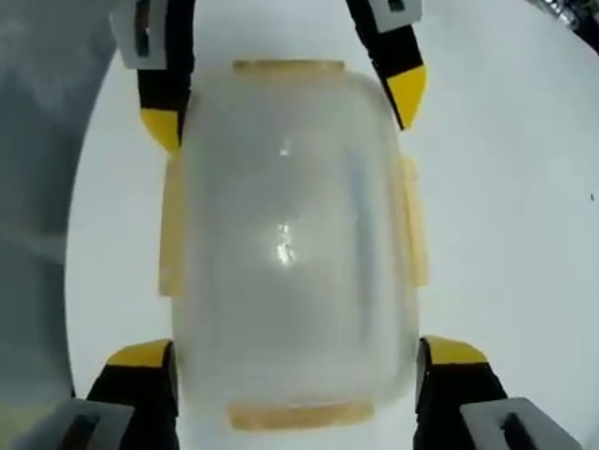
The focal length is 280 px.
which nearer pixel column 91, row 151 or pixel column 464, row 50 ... Pixel column 91, row 151.
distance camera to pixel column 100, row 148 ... 0.19 meters.
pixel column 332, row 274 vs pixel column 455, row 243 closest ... Pixel column 332, row 274.
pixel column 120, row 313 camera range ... 0.17 meters.
